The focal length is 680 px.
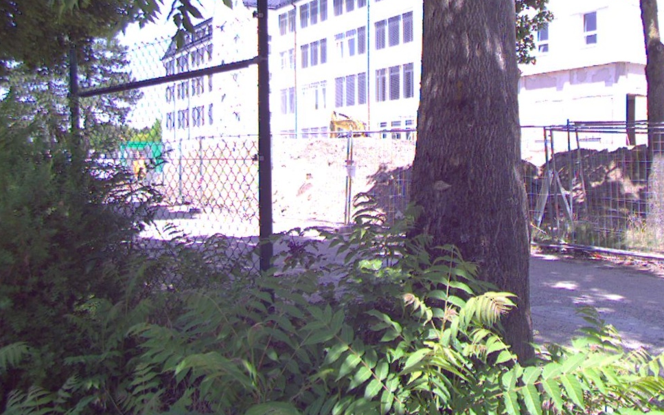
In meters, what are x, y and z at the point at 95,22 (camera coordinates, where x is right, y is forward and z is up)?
(-0.79, 2.23, 0.59)

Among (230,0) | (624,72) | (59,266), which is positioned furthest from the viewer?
(624,72)

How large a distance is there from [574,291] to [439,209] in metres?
5.53

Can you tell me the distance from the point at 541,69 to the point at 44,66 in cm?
2711

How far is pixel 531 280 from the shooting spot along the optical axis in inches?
327

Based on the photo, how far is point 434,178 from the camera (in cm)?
277

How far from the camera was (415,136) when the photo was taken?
2897mm

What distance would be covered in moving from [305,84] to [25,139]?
63.0 m

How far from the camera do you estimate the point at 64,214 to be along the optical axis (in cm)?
387

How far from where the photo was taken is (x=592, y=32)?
3323 centimetres

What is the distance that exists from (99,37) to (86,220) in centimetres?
196

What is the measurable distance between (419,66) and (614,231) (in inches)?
358

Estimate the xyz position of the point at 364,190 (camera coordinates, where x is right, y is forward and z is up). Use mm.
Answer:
(141, 2912, 71)

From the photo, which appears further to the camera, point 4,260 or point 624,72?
point 624,72

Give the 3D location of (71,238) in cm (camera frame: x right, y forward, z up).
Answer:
(-153, 402, -17)

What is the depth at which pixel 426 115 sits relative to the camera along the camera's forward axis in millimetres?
2862

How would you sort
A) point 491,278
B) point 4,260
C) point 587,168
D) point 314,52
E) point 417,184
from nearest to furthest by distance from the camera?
point 417,184, point 4,260, point 491,278, point 587,168, point 314,52

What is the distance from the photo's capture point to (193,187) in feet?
73.2

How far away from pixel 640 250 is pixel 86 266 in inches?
310

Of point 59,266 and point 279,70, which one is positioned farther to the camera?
point 279,70

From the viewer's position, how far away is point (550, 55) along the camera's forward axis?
3568 centimetres

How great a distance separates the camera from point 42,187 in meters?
4.01
